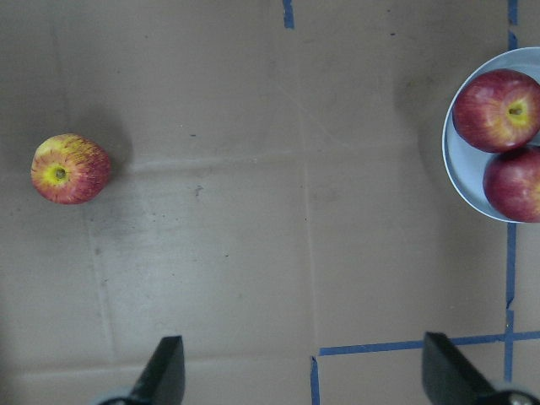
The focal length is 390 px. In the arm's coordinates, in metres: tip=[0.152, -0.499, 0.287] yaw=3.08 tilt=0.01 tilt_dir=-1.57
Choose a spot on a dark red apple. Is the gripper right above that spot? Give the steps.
Dark red apple: at (512, 172)
Going straight down, the gripper lands at: (284, 229)
Error right in the picture ≈ 0.221 m
Error up in the picture ≈ 0.062 m
Picture right, in the arm's axes = (cos(yaw), sin(yaw)) = (cos(3.08), sin(3.08)) = (-0.998, 0.062)
Picture up, in the arm's axes = (-sin(yaw), cos(yaw)) = (-0.062, -0.998)
Move = error right · picture right + error up · picture up = 0.221 · (-0.998, 0.062) + 0.062 · (-0.062, -0.998) = (-0.224, -0.048) m
Target = tip + move = (0.152, -0.499) + (-0.224, -0.048) = (-0.072, -0.547) m
Length of the move = √((-0.224)² + (-0.048)²) = 0.229 m
Lined up (within 0.02 m)? 0.229 ≥ 0.02, so no
